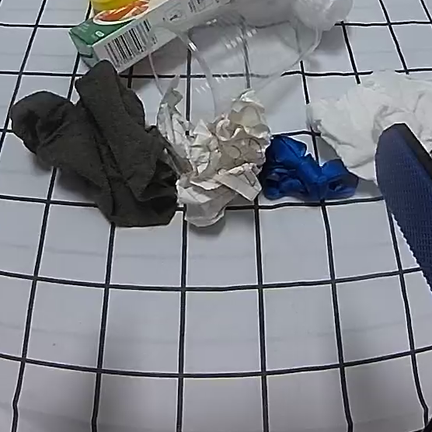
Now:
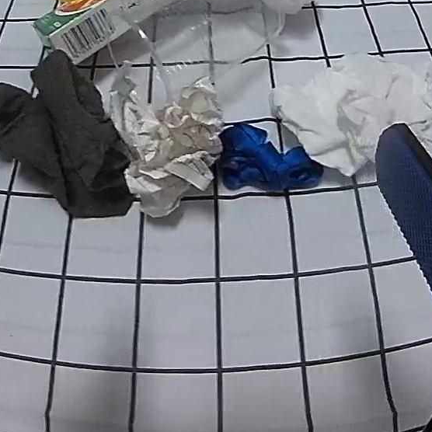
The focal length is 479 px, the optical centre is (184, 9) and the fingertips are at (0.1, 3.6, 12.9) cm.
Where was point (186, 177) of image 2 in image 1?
[236, 188]
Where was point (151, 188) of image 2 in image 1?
[200, 198]
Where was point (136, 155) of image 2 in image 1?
[188, 166]
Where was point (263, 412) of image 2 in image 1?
[298, 412]
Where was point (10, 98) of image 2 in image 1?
[54, 107]
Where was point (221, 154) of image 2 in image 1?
[264, 165]
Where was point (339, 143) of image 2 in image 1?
[374, 156]
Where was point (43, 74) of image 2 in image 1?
[89, 84]
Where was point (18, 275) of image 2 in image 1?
[60, 284]
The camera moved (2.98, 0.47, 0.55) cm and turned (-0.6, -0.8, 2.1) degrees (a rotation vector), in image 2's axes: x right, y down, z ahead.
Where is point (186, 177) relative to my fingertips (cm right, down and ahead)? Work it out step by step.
In image 1: (236, 188)
Lens distortion: large, but it has little effect on this depth
Corrected for the turn = (236, 188) rotated by (0.6, 0.8, -2.1) degrees = (249, 180)
Disparity in x = 249 - 186 = 63 px
Pixels from centre = 249 - 184 = 65 px
Depth = (focal length * move right - pixels from centre * move ahead) / disparity = (479 * 2.98 - 65 * 0.55) / 63 = (1427.42 - 35.75) / 63 = 1391.67 / 63 = 22.1 cm
Right of the camera ~ 0.1 cm
Down from the camera ~ 8.1 cm
From the fingertips = (right, down, depth) - fingertips = (0.1, 8.1, 22.1) - (0.1, 3.6, 12.9) = (0.0, 4.5, 9.2) cm
Between the fingers? no
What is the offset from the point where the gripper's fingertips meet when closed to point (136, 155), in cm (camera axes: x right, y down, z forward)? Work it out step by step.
In image 1: (188, 166)
Lens distortion: small
Corrected for the turn = (188, 166) rotated by (0.6, 0.8, -2.1) degrees = (200, 160)
Disparity in x = 200 - 136 = 64 px
Pixels from centre = 200 - 184 = 16 px
Depth = (focal length * move right - pixels from centre * move ahead) / disparity = (479 * 2.98 - 16 * 0.55) / 64 = (1427.42 - 8.8) / 64 = 1418.62 / 64 = 22.2 cm
Right of the camera ~ -2.3 cm
Down from the camera ~ 7.0 cm
From the fingertips = (right, down, depth) - fingertips = (-2.3, 7.0, 22.2) - (0.1, 3.6, 12.9) = (-2.4, 3.4, 9.3) cm
Between the fingers? no
